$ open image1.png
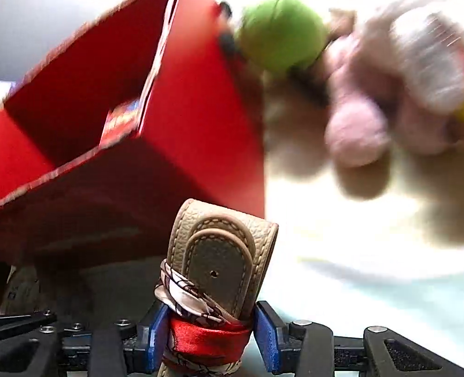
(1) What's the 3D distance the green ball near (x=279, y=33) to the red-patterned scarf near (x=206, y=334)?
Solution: around 17.5 cm
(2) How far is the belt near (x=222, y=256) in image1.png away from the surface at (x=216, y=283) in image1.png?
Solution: around 1.1 cm
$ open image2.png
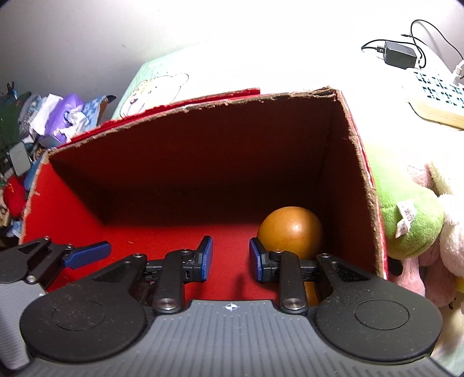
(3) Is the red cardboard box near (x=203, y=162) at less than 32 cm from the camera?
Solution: yes
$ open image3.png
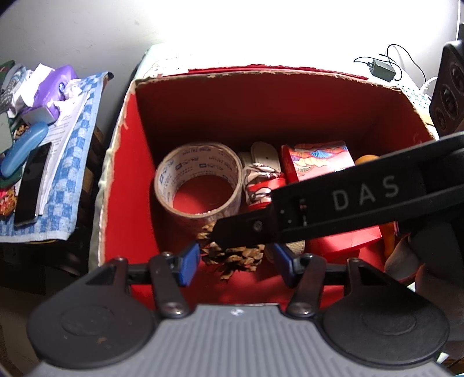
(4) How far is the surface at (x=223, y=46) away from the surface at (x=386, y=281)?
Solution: around 53.7 cm
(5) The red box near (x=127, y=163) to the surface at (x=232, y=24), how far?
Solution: around 50.3 cm
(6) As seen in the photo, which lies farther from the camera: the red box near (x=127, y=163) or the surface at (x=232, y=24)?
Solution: the surface at (x=232, y=24)
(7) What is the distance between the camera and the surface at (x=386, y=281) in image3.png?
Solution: around 6.5 cm
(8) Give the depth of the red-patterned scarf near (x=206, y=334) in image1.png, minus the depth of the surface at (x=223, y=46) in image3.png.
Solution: -30.9 cm
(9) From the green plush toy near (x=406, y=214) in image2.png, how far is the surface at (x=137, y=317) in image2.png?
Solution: around 14.0 cm
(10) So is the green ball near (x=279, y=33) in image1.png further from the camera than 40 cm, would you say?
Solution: no
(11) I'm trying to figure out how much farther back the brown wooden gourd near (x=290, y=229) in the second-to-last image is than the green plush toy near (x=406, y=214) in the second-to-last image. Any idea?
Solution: around 6.2 cm
